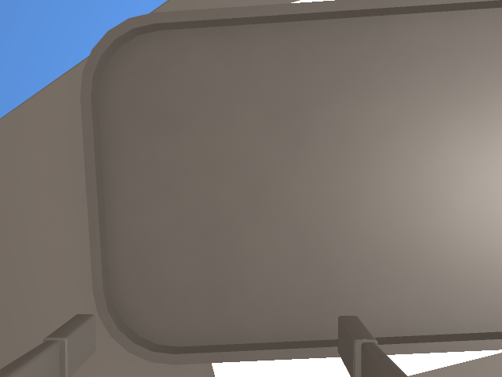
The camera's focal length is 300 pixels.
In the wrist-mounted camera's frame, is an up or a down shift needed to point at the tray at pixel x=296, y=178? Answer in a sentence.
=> Camera frame says up.
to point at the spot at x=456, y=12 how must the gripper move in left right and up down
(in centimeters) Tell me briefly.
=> Approximately 14.4 centimeters right and 16.6 centimeters up.
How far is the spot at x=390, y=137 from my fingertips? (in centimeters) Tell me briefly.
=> Approximately 15.7 centimeters.
